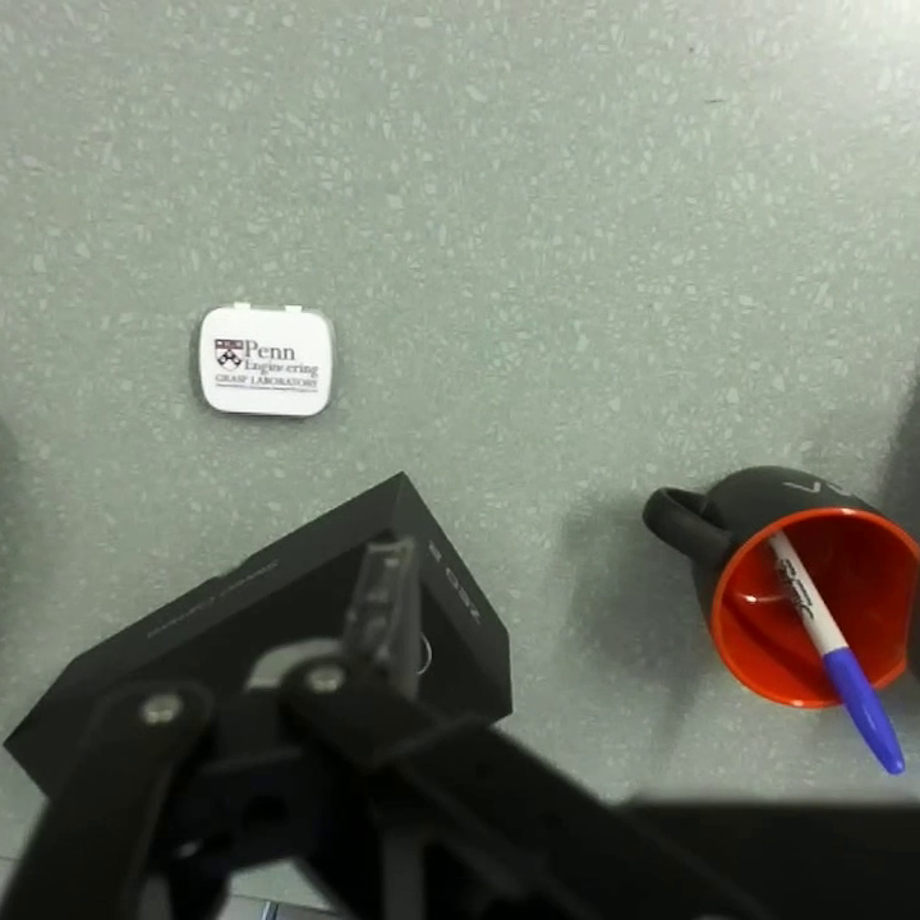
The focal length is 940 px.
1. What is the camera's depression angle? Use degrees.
73
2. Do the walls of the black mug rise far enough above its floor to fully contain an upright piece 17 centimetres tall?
nope
